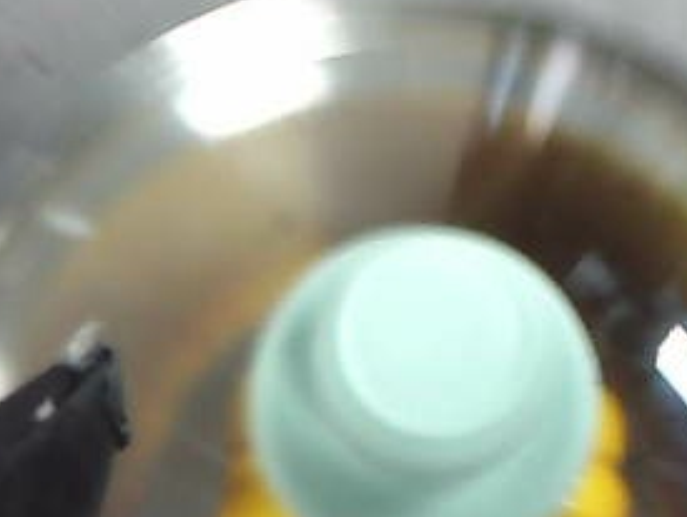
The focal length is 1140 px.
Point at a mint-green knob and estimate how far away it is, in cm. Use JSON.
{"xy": [422, 407], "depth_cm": 14.0}
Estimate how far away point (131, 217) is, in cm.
19.1
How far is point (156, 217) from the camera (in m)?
0.19
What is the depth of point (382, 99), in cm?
20.8
